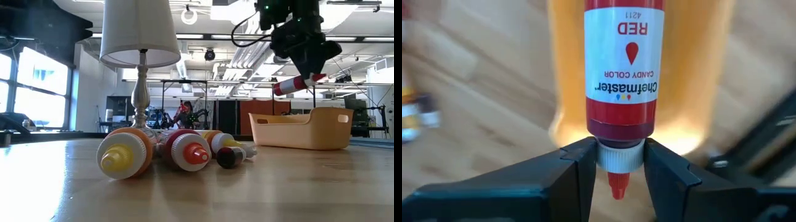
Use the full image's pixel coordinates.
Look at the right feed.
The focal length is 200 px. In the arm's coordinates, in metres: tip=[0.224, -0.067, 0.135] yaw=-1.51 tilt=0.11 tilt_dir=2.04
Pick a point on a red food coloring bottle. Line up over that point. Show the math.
Red food coloring bottle: at (623, 68)
Spot straight below the gripper: (622, 144)
Offset right in the image ≈ -0.001 m
Offset up in the image ≈ 0.044 m
Image right, in the arm's axes = (cos(yaw), sin(yaw)) = (cos(-1.51), sin(-1.51)) = (0.061, -0.998)
Image up, in the arm's axes = (-sin(yaw), cos(yaw)) = (0.998, 0.061)
Move = offset right × image right + offset up × image up = -0.001 × (0.061, -0.998) + 0.044 × (0.998, 0.061) = (0.044, 0.004) m
Goal = tip + move = (0.224, -0.067) + (0.044, 0.004) = (0.268, -0.063) m
Length of the move = √(0.044² + 0.004²) = 0.044 m
Lined up already (within 0.02 m)? 0.044 ≥ 0.02, so no
